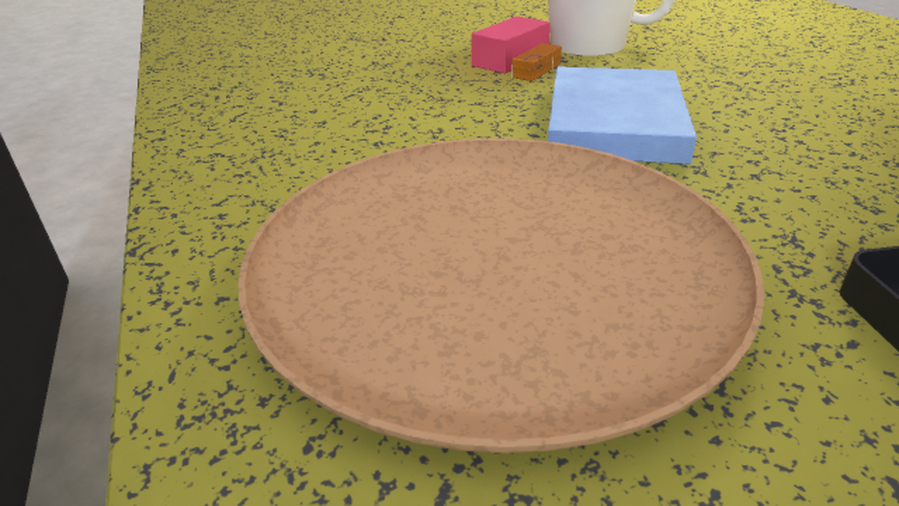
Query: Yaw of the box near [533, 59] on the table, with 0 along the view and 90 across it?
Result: About 37 degrees
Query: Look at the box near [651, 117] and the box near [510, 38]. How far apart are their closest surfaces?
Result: About 0.06 m
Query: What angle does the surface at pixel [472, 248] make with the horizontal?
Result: About 0 degrees
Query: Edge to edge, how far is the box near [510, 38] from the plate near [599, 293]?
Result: About 0.18 m
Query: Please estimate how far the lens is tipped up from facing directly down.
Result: About 55 degrees
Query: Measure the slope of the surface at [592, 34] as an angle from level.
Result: About 83 degrees
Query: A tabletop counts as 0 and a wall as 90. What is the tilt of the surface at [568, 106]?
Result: About 0 degrees
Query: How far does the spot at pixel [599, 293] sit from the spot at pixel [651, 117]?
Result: About 0.19 m
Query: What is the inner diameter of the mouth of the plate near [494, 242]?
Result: About 0.25 m
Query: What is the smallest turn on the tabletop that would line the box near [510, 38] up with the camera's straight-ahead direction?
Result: About 41 degrees
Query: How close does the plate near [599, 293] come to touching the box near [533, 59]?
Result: About 0.16 m
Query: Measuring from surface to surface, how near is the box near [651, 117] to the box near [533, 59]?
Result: About 0.03 m
